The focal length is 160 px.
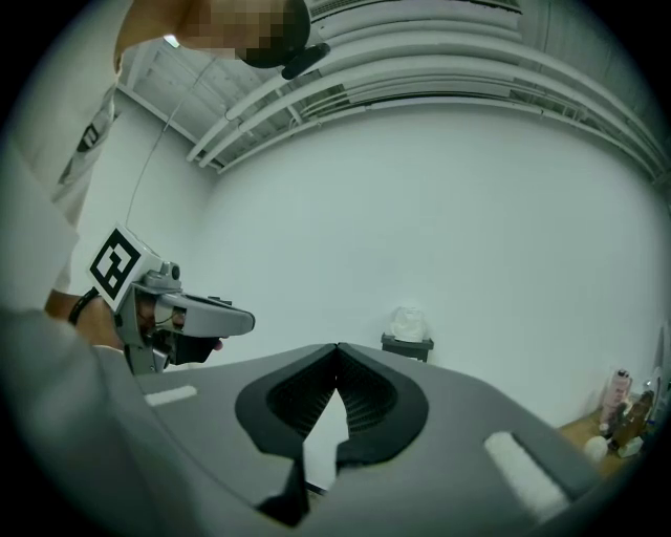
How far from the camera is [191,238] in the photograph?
149.7 cm

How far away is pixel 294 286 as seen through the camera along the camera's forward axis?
74.8 cm

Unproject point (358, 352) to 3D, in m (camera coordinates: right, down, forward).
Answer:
(0.013, 0.052, 0.088)

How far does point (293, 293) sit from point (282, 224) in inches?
16.50

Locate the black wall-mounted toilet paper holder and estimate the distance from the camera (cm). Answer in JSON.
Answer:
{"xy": [407, 347], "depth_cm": 43.2}

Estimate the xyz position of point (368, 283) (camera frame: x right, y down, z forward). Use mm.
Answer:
(127, 69, 621)

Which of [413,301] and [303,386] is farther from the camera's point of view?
[413,301]

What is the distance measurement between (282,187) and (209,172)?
1722 mm

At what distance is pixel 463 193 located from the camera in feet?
1.833

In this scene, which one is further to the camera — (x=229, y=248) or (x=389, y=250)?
(x=229, y=248)

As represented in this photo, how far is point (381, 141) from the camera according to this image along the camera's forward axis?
2.653 feet

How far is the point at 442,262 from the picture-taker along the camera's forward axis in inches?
21.06

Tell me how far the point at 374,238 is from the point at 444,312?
0.396 meters

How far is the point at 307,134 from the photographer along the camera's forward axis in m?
1.125

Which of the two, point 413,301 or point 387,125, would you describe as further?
point 387,125

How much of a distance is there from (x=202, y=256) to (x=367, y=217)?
1525 millimetres

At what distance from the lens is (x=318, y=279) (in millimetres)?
708

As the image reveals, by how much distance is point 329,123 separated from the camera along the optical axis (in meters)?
1.068
